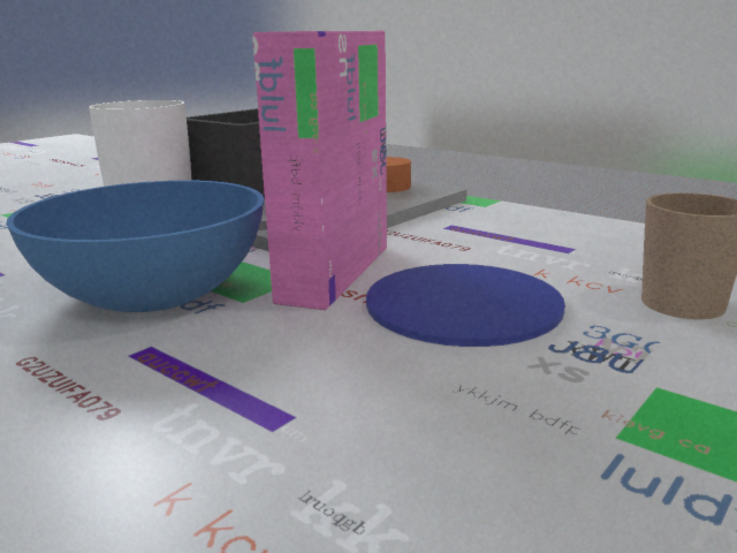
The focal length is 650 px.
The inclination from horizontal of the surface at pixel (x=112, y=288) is 58 deg.
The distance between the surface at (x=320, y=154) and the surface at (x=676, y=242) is 0.17 m.
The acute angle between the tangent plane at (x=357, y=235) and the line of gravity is 0 deg.
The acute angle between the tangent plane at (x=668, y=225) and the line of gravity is 4 deg.
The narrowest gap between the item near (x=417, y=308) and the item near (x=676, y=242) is 0.04 m.
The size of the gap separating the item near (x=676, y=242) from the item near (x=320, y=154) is 0.15 m.
